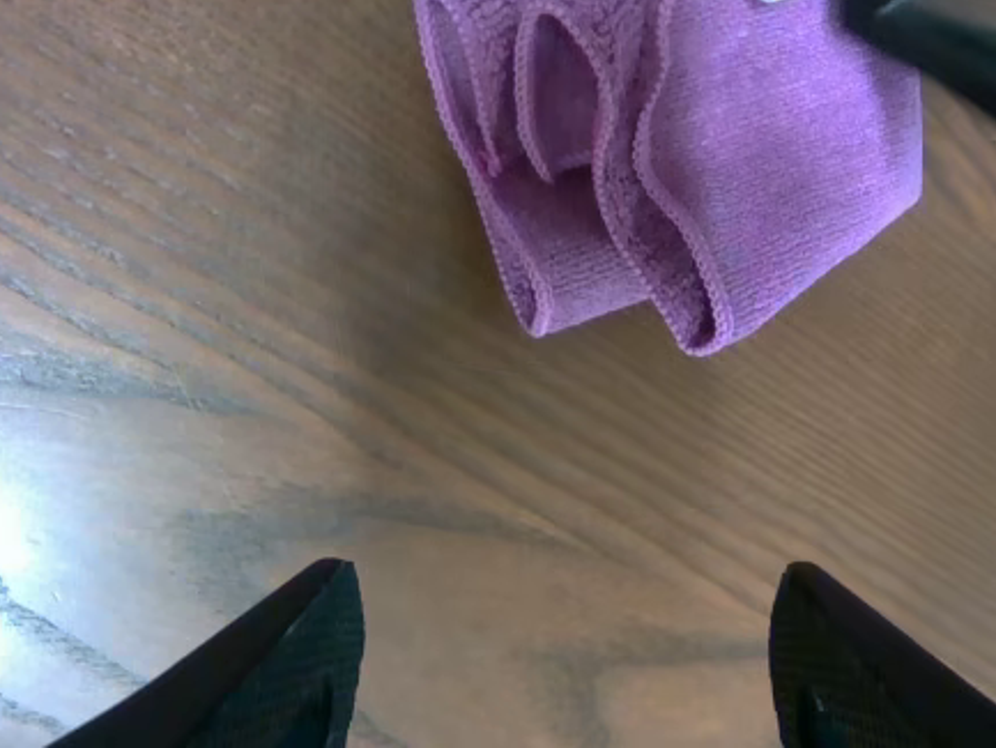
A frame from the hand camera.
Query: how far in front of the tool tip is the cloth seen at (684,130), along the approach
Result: 11.5 cm
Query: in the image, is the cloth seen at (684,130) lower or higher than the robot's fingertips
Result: higher
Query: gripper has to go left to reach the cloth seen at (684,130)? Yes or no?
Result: no
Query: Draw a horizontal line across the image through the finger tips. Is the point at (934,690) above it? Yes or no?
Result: no
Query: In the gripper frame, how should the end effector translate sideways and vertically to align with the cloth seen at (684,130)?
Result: right by 3.1 cm and up by 3.7 cm
